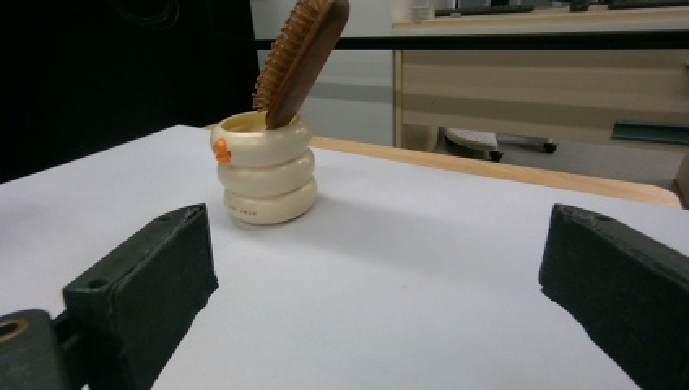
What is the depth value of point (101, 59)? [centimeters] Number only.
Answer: 129.0
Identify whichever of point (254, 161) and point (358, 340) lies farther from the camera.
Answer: point (254, 161)
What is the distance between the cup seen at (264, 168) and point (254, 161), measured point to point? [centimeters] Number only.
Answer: 1.3
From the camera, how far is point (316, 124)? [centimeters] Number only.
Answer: 178.8
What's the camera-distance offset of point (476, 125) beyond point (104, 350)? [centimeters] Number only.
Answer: 138.1
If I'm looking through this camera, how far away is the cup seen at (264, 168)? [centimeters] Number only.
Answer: 33.5
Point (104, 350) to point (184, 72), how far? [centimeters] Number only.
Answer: 171.2
